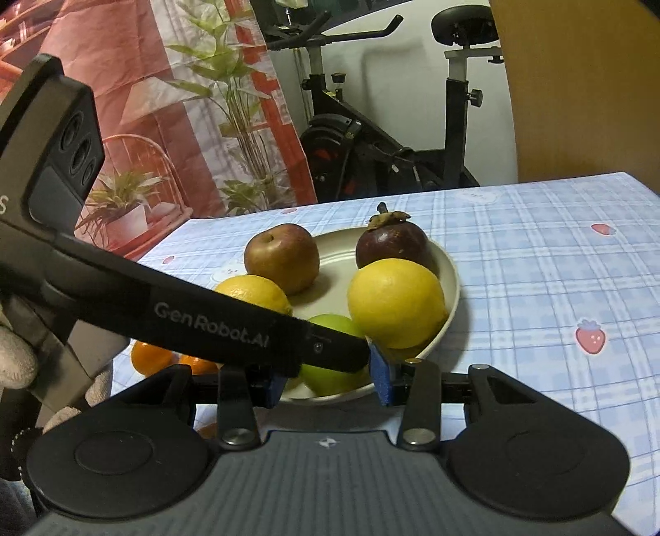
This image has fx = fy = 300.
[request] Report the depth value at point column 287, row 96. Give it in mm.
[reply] approx. 1356 mm
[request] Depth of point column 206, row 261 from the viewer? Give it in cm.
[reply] approx. 42 cm
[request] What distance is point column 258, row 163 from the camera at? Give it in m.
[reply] approx. 1.07 m
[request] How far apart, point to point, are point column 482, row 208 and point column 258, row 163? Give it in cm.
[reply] approx. 92 cm
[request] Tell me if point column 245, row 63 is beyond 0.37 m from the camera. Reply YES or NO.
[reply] YES
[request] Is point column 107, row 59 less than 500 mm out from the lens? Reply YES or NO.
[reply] NO
